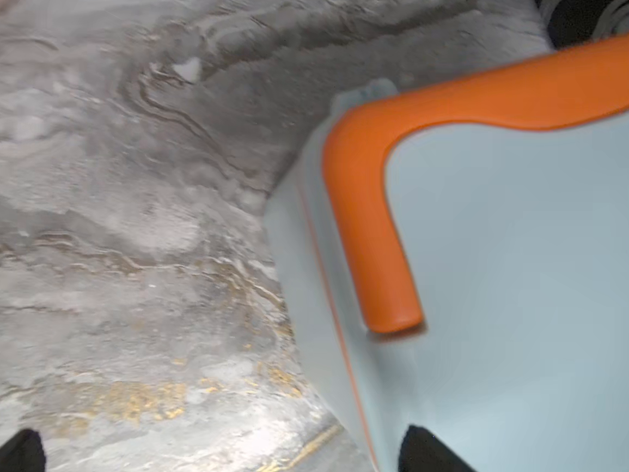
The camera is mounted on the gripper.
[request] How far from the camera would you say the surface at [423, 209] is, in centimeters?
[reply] The surface at [423, 209] is at a depth of 15.0 centimeters.
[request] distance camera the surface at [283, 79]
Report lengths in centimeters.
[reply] From where the picture was taken, the surface at [283, 79] is about 30.7 centimeters away.
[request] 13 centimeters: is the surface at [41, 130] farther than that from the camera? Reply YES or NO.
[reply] YES
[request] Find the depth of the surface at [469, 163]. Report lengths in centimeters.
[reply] Relative to the camera, the surface at [469, 163] sits at a depth of 15.7 centimeters.
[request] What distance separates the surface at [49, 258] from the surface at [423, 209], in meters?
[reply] The real-world distance between the surface at [49, 258] and the surface at [423, 209] is approximately 0.248 meters.
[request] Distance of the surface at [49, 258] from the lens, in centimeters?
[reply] The surface at [49, 258] is at a depth of 23.3 centimeters.
